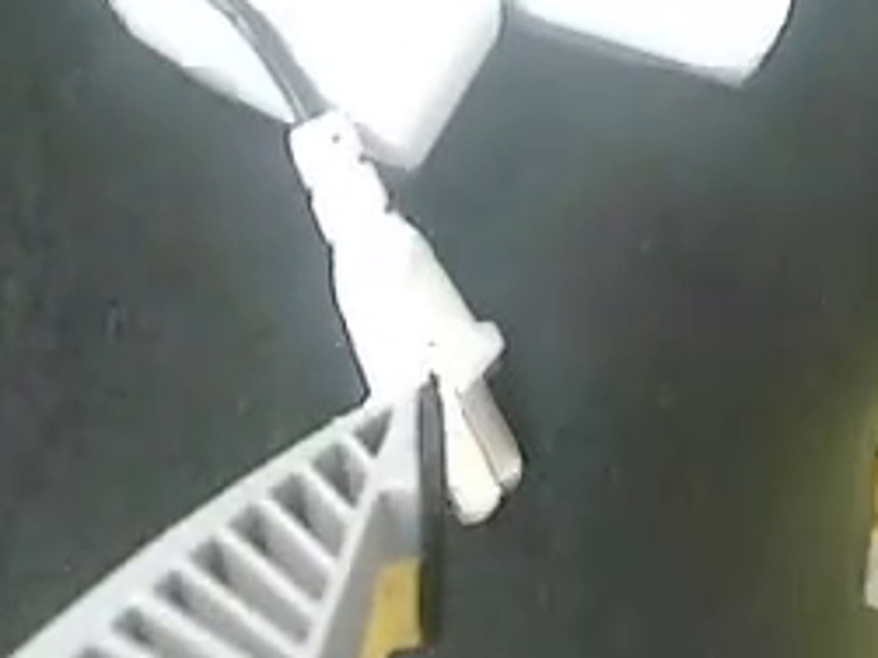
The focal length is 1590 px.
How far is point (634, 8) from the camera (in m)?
0.217
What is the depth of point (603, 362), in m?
0.217
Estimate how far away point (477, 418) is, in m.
0.205
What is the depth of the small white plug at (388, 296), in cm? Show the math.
Physical span ≈ 5.0 cm
Edge pixels: (294, 163), (516, 477)
Span in pixels = √((516 − 294)² + (477 − 163)²) = 385 px
Depth = focal length × physical span ÷ span in pixels = 1590 × 5.0 ÷ 385 = 20.6 cm
